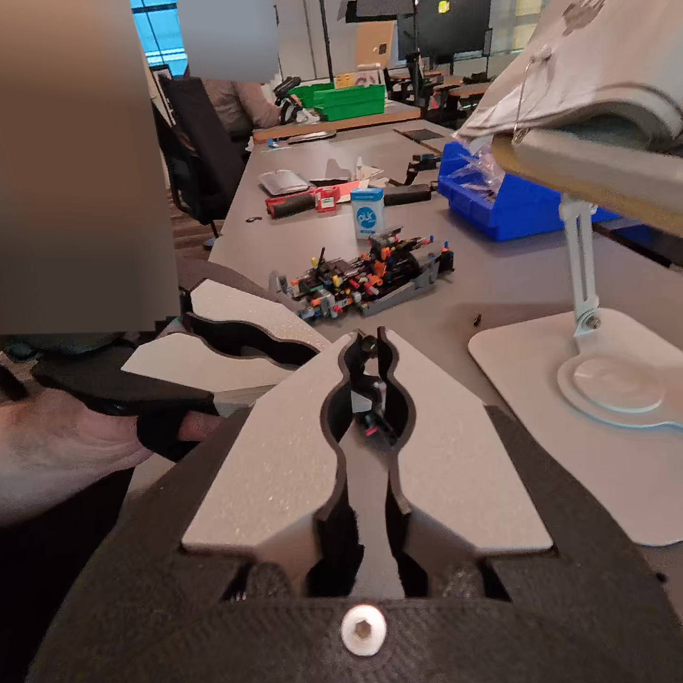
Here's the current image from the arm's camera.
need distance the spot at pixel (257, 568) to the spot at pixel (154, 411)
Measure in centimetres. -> 11.4
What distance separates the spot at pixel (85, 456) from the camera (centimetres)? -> 20.0
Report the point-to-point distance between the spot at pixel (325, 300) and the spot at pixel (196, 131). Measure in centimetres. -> 79.4
